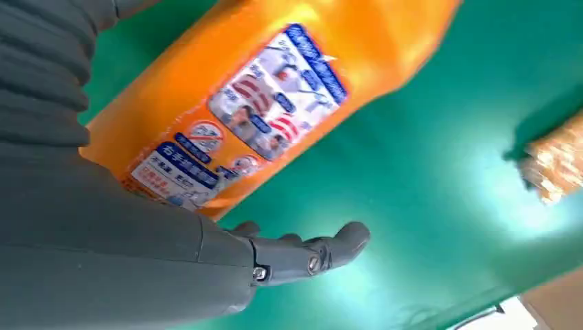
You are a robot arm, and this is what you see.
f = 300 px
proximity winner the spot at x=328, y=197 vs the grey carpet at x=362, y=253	Grey carpet not visible.
